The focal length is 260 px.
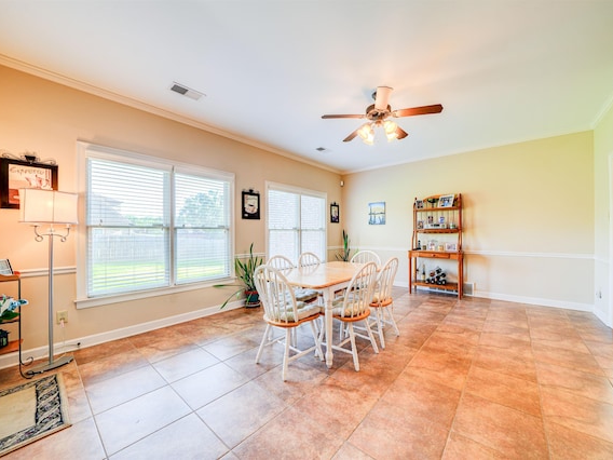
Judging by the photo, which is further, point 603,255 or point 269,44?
point 603,255

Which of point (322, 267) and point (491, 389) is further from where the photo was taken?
point (322, 267)

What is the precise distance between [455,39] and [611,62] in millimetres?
1658

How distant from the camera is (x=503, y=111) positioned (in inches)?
128

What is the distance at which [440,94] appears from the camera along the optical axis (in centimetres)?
285

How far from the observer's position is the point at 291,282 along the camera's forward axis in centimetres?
238

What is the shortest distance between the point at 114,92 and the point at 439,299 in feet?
18.3

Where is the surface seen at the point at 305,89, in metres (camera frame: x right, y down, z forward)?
(0.00, -1.54, 2.82)

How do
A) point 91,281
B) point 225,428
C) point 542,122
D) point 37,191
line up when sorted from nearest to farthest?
point 225,428, point 37,191, point 91,281, point 542,122

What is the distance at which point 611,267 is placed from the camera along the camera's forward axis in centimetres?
306

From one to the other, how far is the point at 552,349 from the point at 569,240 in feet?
7.54

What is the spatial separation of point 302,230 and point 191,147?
2.63m

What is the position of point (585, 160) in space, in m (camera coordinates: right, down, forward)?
(4.25, -1.06, 3.70)

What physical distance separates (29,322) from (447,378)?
155 inches

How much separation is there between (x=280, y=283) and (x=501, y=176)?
176 inches

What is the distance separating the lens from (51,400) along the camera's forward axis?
6.60ft

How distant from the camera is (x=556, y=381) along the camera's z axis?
2014 mm

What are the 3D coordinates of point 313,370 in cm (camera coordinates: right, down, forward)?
(7, 127, 231)

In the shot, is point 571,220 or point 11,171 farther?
point 571,220

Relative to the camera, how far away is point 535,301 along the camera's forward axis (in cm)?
411

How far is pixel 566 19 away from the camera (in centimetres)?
181

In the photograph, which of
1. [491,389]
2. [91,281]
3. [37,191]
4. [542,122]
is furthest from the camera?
[542,122]

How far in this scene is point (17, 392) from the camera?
6.93 ft
